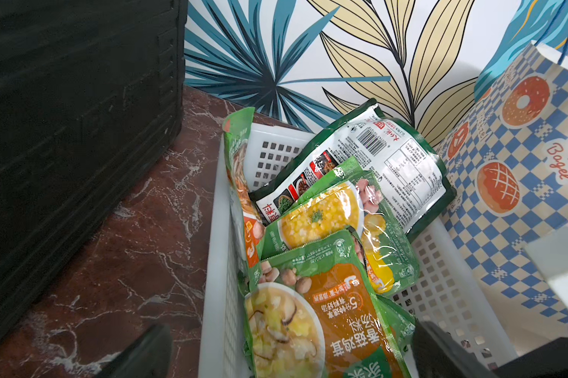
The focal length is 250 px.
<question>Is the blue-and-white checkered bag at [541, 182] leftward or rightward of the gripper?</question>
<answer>Should be right.</answer>
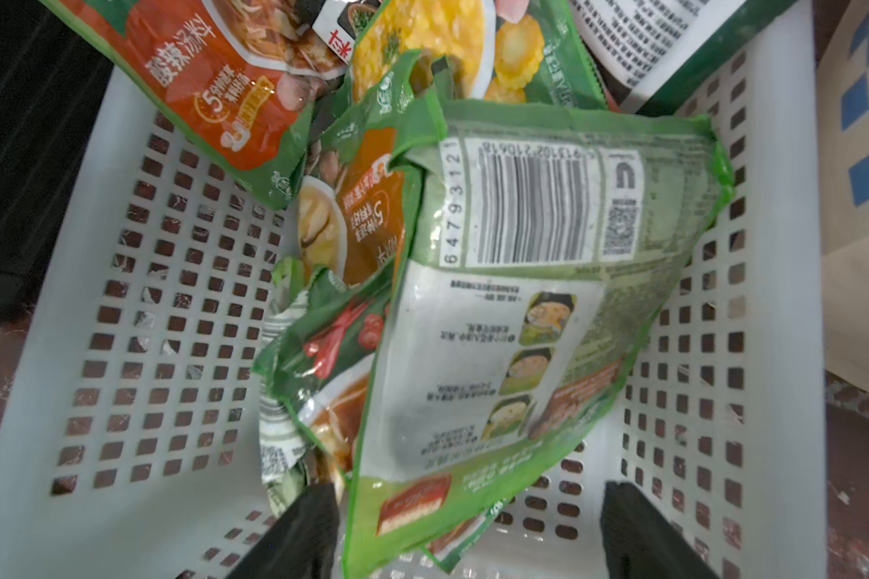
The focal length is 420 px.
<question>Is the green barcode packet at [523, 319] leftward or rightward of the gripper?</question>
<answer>Should be right.</answer>
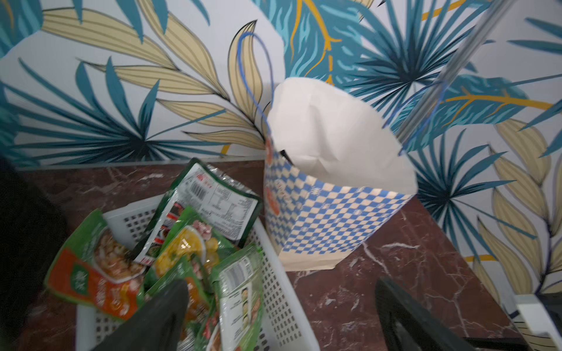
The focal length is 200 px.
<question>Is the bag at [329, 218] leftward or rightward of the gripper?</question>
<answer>Should be right.</answer>
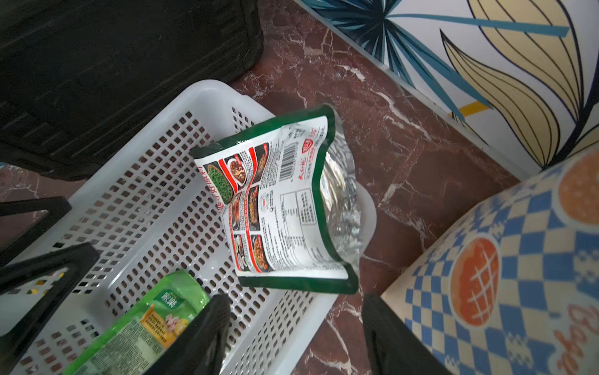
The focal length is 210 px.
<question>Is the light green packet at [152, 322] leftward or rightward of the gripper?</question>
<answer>Should be left.</answer>
